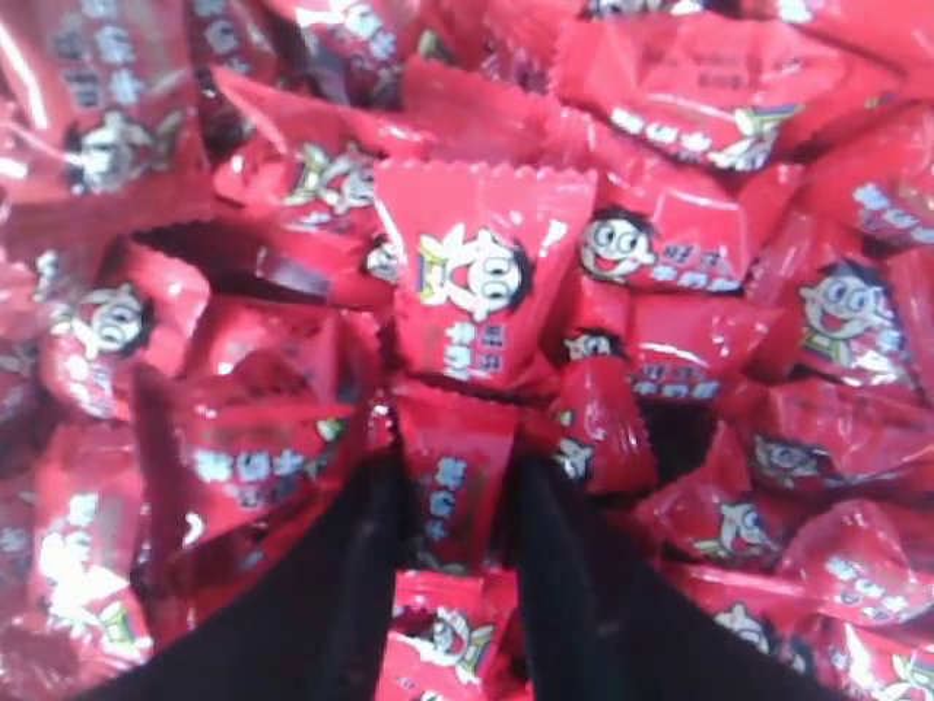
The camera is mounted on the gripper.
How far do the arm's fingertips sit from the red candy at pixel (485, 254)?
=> 4.6 centimetres
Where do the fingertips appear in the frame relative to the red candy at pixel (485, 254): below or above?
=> below
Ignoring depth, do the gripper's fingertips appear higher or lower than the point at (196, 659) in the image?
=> higher
